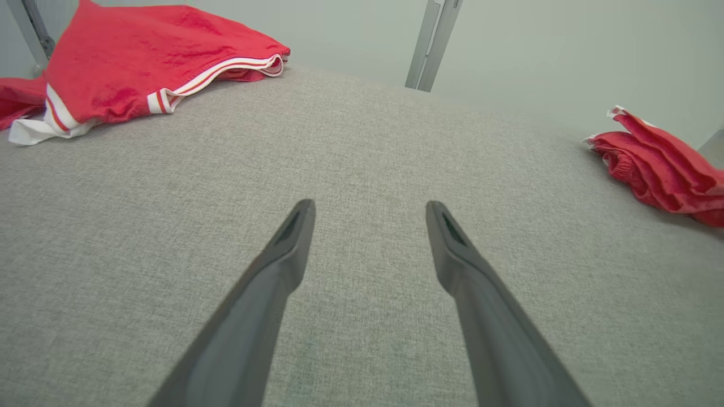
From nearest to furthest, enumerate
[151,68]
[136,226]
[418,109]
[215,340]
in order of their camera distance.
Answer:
1. [215,340]
2. [136,226]
3. [151,68]
4. [418,109]

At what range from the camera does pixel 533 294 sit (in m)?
0.190

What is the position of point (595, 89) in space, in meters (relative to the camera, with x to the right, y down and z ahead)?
(0.658, -0.296, 0.750)

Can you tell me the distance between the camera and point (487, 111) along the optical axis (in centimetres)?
42.2

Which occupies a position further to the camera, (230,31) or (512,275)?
(230,31)

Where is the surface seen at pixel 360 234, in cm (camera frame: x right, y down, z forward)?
(-0.1, 2.9, 19.9)

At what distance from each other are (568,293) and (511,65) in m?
0.716

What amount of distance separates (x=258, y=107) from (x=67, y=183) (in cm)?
17.2

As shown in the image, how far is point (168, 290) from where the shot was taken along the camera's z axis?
0.505ft

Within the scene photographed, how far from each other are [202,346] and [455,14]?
80.0cm

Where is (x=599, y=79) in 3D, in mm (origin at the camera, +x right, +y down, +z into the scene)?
(654, -317, 730)

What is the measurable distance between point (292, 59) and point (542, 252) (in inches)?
28.95

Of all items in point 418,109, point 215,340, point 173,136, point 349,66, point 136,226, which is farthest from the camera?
point 349,66

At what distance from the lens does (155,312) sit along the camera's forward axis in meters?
0.146

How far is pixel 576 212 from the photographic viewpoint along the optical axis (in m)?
0.257

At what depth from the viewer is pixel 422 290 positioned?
0.589 feet

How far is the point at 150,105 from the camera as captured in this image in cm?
25.1

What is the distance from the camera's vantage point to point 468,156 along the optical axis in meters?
0.293

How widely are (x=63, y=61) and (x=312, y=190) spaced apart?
25.2 cm

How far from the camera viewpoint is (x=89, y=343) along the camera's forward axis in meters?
0.132

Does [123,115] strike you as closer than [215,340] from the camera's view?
No

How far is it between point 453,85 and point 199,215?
75.2 cm

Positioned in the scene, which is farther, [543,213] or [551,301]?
[543,213]
